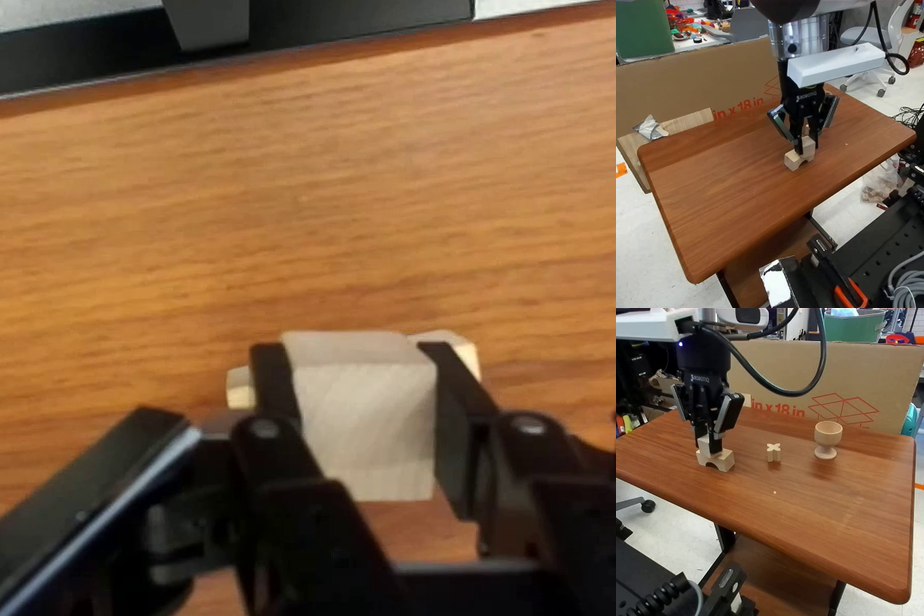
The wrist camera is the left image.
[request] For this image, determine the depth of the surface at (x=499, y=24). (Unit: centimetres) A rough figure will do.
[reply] Maybe 21 centimetres.
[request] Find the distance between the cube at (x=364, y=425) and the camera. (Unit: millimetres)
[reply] Approximately 162 millimetres.
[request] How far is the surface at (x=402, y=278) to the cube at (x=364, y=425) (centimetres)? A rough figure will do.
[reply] Estimated: 7 centimetres.
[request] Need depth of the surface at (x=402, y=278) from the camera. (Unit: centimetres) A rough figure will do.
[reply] It's 22 centimetres away.
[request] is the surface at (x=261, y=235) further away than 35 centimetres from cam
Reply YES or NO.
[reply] NO
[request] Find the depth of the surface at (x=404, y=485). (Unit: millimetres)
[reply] That's 167 millimetres.
